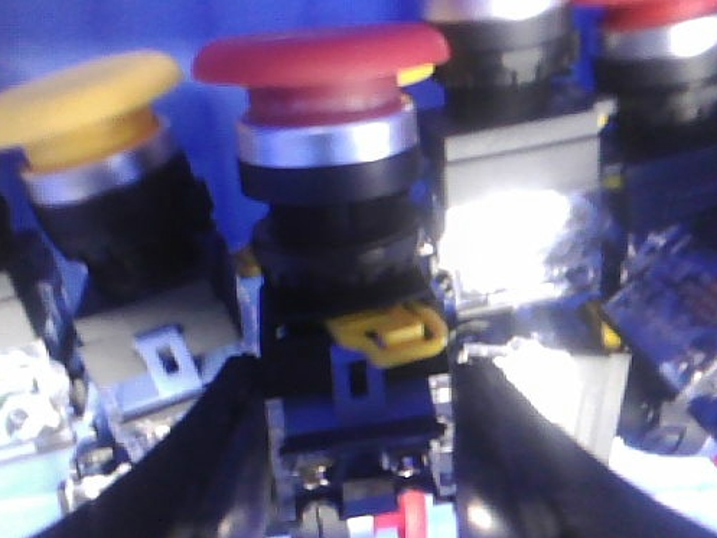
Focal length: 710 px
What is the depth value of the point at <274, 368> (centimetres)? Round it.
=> 12
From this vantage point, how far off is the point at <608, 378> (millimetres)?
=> 147
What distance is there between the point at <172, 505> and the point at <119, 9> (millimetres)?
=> 104
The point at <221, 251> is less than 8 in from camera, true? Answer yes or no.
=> Yes
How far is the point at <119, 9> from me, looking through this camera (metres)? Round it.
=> 0.14
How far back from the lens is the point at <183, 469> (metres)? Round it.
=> 0.09
